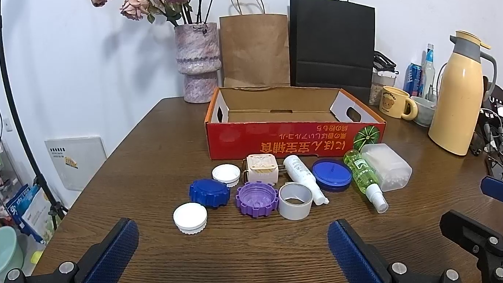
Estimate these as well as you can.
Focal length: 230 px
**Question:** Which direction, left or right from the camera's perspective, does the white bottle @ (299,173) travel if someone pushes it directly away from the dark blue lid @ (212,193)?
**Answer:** right

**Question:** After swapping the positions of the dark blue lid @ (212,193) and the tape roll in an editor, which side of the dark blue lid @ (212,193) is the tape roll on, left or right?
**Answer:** left

